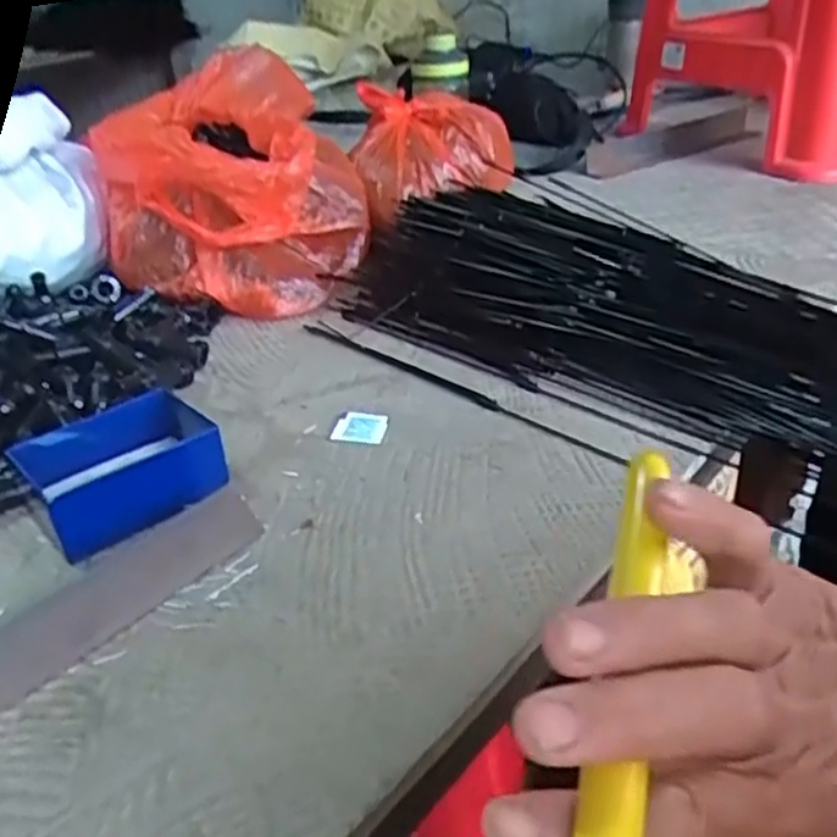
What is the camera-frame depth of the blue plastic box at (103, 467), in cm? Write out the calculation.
Edges: (46, 511), (217, 425)
Real size across the view ≈ 12.0 cm
Size in pixels = √((217 − 46)² + (511 − 425)²) = 191 px
Focal length ≈ 820 px
Distance from the camera = focal length × real size / size in pixels = 820 × 12.0 / 191 = 51.5 cm
